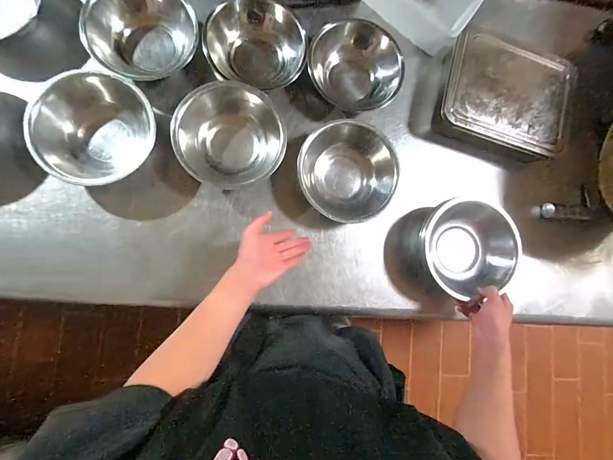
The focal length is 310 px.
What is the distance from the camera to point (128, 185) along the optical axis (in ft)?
1.85

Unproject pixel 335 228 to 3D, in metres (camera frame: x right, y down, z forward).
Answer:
(0.058, -0.003, 0.615)

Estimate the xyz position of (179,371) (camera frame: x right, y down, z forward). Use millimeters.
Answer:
(-154, 172, 370)

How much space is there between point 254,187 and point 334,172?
16.2cm

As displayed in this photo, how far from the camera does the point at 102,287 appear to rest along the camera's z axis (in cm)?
55.1

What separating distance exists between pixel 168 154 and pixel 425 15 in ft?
2.05

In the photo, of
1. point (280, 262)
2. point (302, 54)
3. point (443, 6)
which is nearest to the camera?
point (280, 262)

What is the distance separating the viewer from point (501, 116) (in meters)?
0.62

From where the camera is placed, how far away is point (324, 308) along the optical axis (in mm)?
603

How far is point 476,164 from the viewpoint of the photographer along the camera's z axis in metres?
0.67

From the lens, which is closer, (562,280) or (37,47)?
(37,47)

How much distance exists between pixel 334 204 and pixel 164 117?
14.32 inches

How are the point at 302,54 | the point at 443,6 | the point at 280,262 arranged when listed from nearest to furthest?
the point at 280,262 → the point at 302,54 → the point at 443,6

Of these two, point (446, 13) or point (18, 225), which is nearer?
point (18, 225)

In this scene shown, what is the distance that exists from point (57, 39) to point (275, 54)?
0.43 meters

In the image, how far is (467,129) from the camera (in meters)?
0.61

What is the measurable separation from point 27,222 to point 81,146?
0.16 meters

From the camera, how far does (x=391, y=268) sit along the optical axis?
0.69m

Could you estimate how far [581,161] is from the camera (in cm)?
70.3

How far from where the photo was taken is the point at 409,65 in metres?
0.64

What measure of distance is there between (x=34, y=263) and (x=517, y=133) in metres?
0.95

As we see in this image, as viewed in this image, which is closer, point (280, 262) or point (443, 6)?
point (280, 262)

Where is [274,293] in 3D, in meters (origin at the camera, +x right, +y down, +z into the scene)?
(-0.059, 0.119, 0.572)
